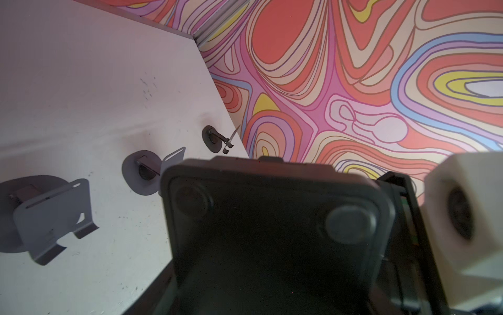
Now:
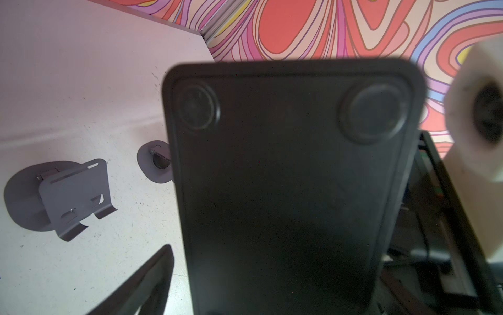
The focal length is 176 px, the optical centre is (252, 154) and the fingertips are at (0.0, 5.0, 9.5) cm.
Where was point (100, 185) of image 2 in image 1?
[81, 205]
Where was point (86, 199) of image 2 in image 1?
[66, 220]
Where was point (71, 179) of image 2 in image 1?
[50, 201]
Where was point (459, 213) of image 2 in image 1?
[432, 267]
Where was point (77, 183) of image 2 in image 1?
[57, 204]
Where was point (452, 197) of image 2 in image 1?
[426, 249]
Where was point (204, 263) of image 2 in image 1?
out of view
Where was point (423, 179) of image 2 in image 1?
[402, 229]
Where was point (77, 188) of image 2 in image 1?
[56, 210]
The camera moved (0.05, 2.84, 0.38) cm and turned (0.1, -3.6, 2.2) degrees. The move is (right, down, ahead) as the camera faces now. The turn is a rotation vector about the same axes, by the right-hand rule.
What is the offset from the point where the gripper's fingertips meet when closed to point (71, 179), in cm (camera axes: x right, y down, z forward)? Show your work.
Match in image 1: (50, 201)
Lens distortion: small
Corrected for the turn = (50, 201) rotated by (-0.1, 3.6, -2.2) degrees = (76, 205)
Disparity in y = 205 - 179 = 26 px
Pixels from centre = 205 - 154 = 51 px
Depth = (focal length * move down - pixels from centre * move ahead) / disparity = (176 * 2.84 - 51 * 0.38) / 26 = (499.84 - 19.38) / 26 = 480.46 / 26 = 18.5 cm
Right of the camera ≈ -19.1 cm
Down from the camera ≈ 2.4 cm
Offset = (right, down, depth) - fingertips = (-19.1, 2.4, 18.5) - (0.0, 5.0, 9.5) = (-19.1, -2.6, 9.0) cm
Is that point where the fingertips would close? no
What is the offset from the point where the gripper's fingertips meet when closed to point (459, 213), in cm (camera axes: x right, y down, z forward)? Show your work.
Match in image 1: (432, 267)
Lens distortion: small, but non-square pixels can throw off triangulation
Depth by eye ≈ 9.6 cm
Right of the camera ≈ 11.4 cm
Down from the camera ≈ 3.0 cm
Offset = (right, down, depth) - fingertips = (11.4, 3.0, 9.6) - (0.0, 5.0, 9.5) = (11.4, -2.0, 0.1) cm
Is that point where the fingertips would close? no
